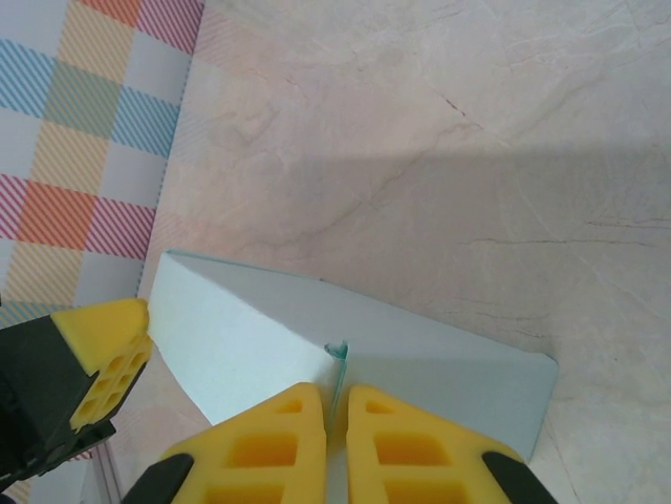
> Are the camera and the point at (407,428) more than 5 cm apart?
yes
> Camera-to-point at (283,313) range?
approx. 12.1 cm
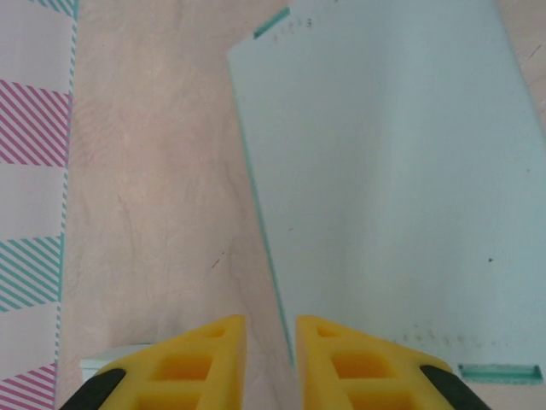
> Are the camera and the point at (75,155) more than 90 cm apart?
no
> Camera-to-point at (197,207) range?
approx. 24.2 cm
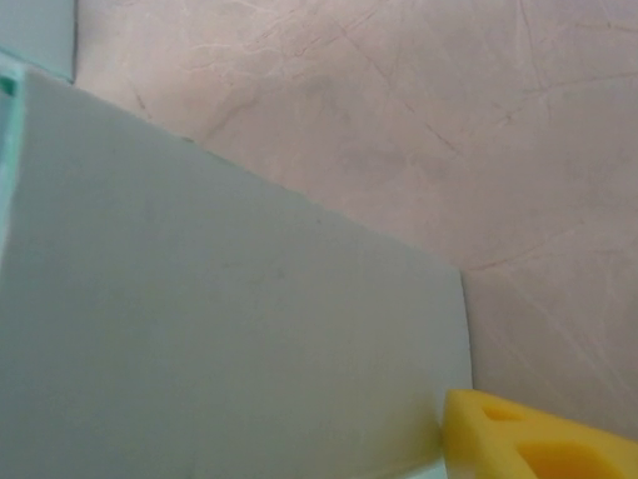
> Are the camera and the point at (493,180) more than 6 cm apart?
yes
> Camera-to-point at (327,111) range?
approx. 15.2 cm
